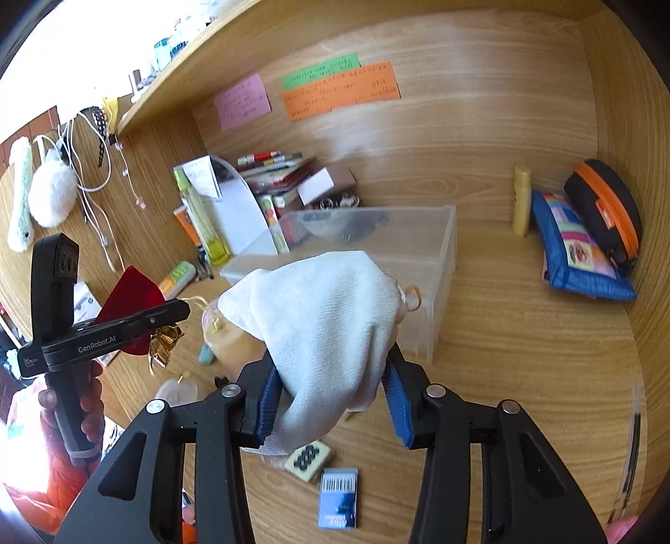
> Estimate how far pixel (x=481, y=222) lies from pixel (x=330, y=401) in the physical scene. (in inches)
15.9 in
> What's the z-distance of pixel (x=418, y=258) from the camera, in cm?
33.6 cm
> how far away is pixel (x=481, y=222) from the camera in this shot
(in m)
0.369 m
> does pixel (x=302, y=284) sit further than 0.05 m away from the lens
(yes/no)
yes
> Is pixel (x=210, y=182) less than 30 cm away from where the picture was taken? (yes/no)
no
